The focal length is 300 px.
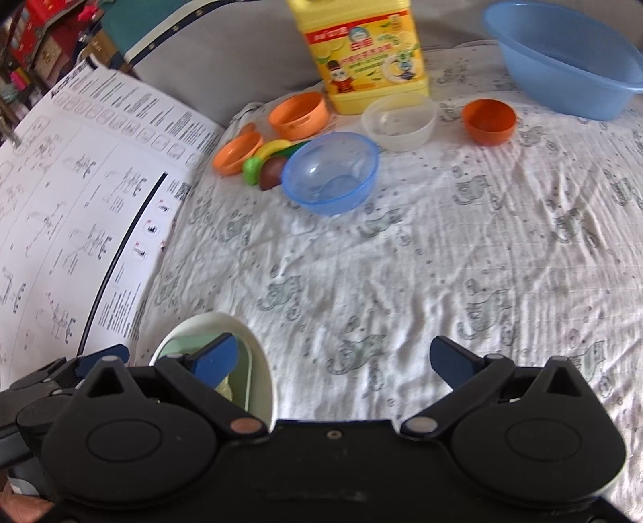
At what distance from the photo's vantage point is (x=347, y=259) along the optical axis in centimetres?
28.3

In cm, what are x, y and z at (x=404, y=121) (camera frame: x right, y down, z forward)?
(9.5, -19.2, 35.6)

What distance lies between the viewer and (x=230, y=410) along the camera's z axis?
0.061 m

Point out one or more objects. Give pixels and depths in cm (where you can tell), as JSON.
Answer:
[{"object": "blue bowl", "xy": [332, 172], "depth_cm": 35.0}, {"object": "small orange cup", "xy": [488, 121], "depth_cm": 29.4}, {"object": "clear bowl", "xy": [400, 121]}, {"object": "white plate", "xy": [261, 362], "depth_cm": 23.6}]

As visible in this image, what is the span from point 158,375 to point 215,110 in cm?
69.9

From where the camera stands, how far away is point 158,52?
0.466 metres

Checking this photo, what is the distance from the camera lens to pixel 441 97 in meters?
0.361

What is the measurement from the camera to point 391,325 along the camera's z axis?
236mm

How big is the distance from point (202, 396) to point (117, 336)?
43.5 centimetres

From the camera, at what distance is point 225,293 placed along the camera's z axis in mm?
317

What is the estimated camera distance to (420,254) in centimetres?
26.0

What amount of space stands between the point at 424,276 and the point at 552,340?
0.406ft

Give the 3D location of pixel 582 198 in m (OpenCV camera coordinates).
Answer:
(0.254, -0.068, 0.219)

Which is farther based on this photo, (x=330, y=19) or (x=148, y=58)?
(x=148, y=58)

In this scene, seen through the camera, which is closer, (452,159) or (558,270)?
(558,270)

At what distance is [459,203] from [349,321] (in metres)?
0.157

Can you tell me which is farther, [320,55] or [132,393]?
[320,55]

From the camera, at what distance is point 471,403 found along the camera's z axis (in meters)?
0.062
